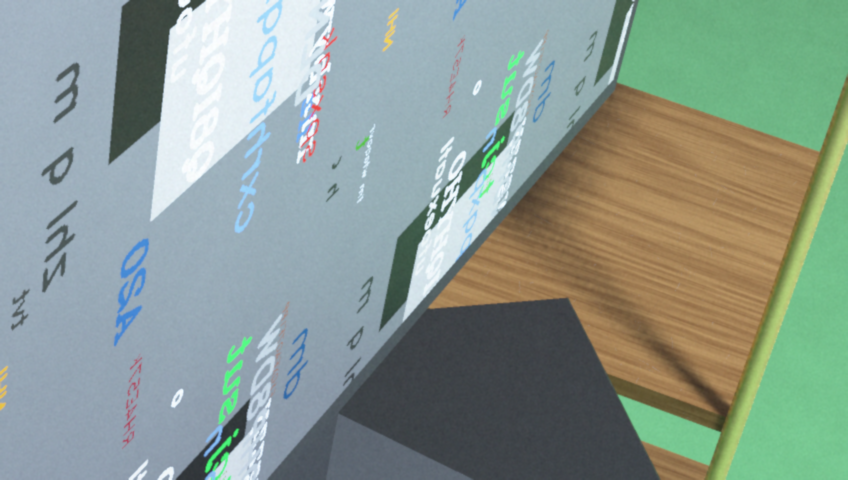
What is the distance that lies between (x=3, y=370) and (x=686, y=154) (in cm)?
102.0

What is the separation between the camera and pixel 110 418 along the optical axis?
54.6 centimetres

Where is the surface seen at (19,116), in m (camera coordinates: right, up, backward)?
(-0.083, 0.025, -0.432)

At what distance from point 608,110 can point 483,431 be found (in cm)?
60.0

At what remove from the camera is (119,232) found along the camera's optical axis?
0.50 metres

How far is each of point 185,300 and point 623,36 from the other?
0.38 m

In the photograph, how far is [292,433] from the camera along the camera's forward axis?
0.70m

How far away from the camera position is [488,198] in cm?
80.2

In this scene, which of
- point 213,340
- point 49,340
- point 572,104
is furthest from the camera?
point 572,104

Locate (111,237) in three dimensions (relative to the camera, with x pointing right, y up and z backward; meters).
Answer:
(-0.074, 0.001, -0.499)

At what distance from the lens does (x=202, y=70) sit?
0.51 metres

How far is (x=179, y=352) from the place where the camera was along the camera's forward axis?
0.57m

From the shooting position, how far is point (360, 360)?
73.5cm

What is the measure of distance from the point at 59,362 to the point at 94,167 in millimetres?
55

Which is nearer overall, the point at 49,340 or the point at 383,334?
the point at 49,340

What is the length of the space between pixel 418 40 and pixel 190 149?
14.3cm

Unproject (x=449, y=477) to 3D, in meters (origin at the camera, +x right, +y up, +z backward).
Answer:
(0.011, -0.099, -0.876)

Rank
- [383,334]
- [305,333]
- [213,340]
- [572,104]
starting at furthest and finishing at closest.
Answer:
[572,104]
[383,334]
[305,333]
[213,340]

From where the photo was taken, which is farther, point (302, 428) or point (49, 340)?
point (302, 428)

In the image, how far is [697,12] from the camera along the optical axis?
2844 mm

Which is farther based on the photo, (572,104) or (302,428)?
(572,104)

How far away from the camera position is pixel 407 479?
2.858 ft

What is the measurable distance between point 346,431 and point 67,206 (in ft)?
1.41
